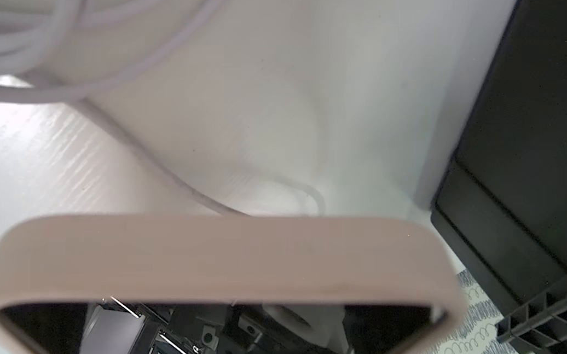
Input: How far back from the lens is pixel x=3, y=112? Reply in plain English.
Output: The range from the camera to pixel x=3, y=112 is 90 mm.
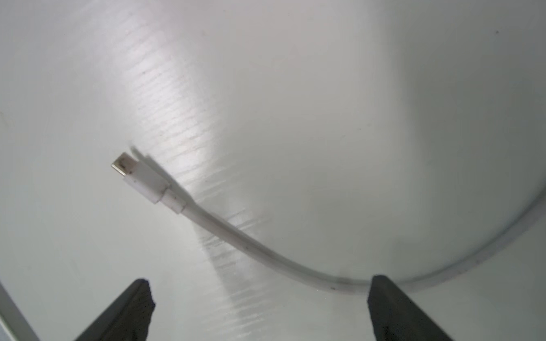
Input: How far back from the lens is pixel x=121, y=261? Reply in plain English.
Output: The range from the camera to pixel x=121, y=261 is 133 mm.
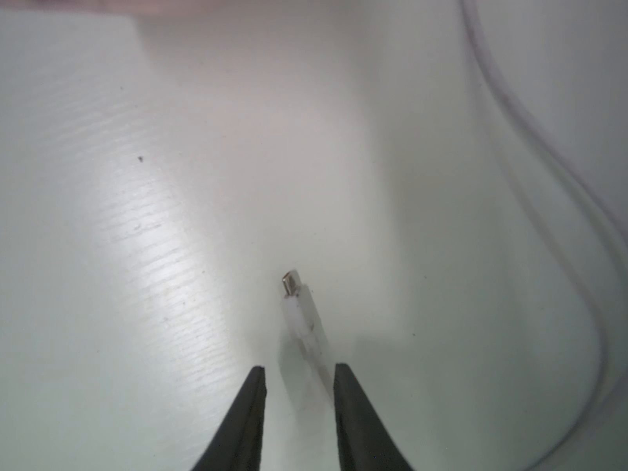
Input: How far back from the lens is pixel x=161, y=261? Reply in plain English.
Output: The range from the camera to pixel x=161, y=261 is 103 mm.
